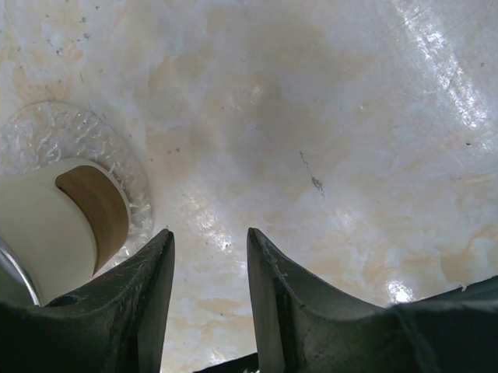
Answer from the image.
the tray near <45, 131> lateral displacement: Left by 10.2 cm
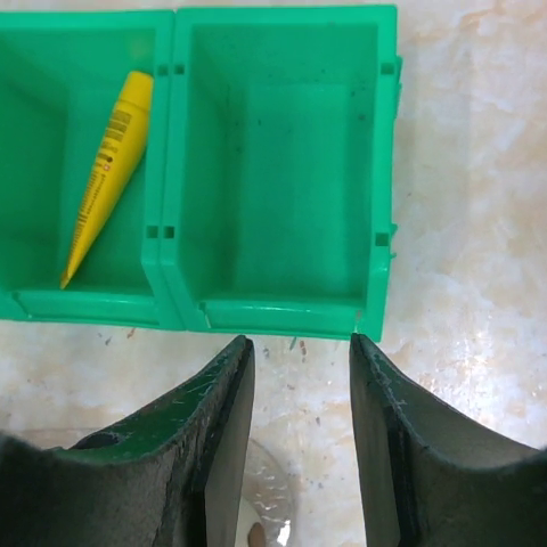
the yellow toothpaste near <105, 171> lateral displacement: Left by 12.9 cm
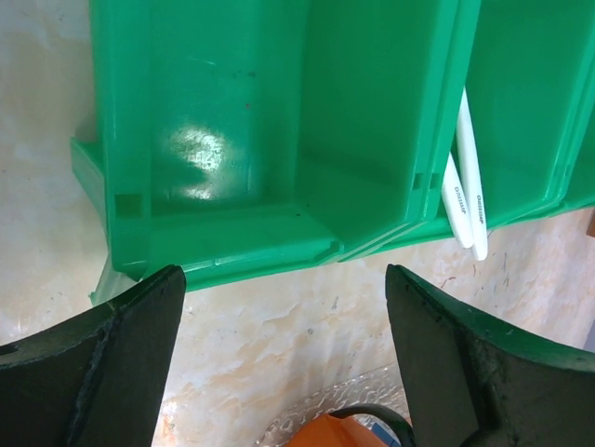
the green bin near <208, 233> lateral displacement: Left by 3.3 cm
